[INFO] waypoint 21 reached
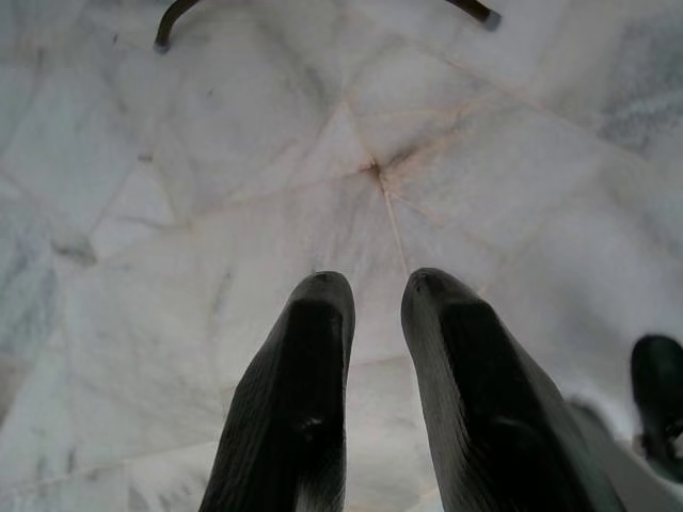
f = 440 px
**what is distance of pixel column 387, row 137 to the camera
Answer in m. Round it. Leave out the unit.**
0.76

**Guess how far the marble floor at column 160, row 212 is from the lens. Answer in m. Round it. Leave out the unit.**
0.87

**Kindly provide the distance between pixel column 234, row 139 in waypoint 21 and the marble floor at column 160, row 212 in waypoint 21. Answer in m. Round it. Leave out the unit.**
0.21

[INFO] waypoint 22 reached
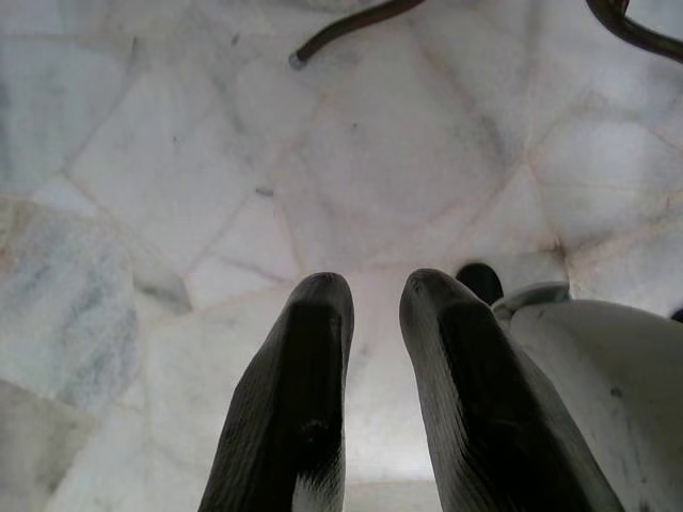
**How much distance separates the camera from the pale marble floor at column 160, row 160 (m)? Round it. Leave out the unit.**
0.79

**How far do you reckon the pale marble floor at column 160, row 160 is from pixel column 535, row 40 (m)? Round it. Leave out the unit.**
0.67

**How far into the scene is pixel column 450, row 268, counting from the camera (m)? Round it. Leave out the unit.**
0.67

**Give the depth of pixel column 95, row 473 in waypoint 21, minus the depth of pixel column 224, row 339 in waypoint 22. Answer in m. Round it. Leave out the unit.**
0.12

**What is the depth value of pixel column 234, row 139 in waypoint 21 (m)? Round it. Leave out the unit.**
0.85

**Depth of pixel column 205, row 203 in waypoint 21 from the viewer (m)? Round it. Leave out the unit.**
0.85

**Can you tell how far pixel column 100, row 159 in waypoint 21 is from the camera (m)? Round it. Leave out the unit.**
0.91

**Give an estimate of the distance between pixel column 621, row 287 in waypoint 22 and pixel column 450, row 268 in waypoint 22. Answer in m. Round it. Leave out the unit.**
0.24

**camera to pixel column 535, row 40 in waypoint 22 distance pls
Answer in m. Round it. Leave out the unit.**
0.68

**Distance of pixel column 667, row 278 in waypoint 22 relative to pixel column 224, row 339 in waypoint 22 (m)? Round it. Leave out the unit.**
0.69

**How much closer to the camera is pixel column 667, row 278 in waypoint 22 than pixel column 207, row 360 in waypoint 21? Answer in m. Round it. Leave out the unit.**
0.20

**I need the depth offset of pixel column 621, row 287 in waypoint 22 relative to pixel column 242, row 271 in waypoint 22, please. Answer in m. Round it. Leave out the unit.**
-0.11

